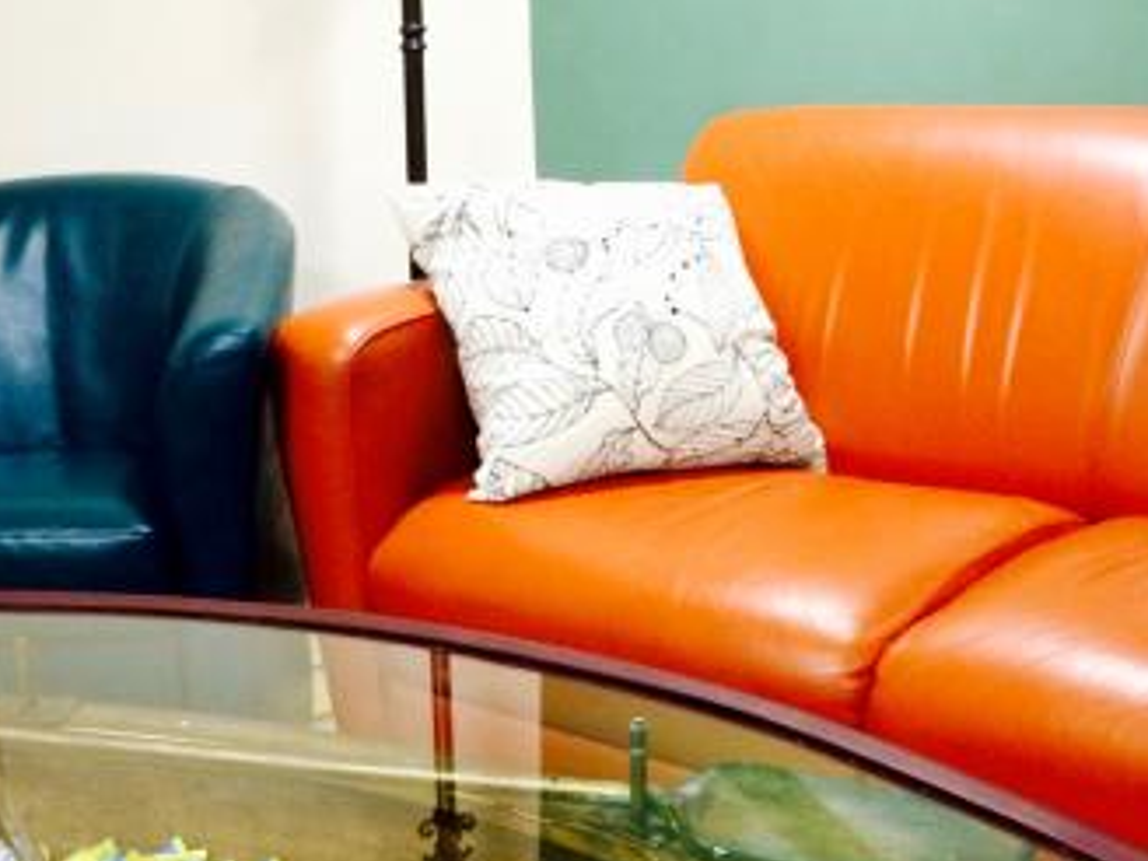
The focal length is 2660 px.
Width-wise, the white floral throw pillow located at (607, 330) comes in at 0.5 meters.
In the real world, the longest dimension of the sofa seat cushion located at (708, 568) is about 0.7 meters.
The photo places the sofa seat cushion located at (708, 568) at a depth of 2.4 meters.
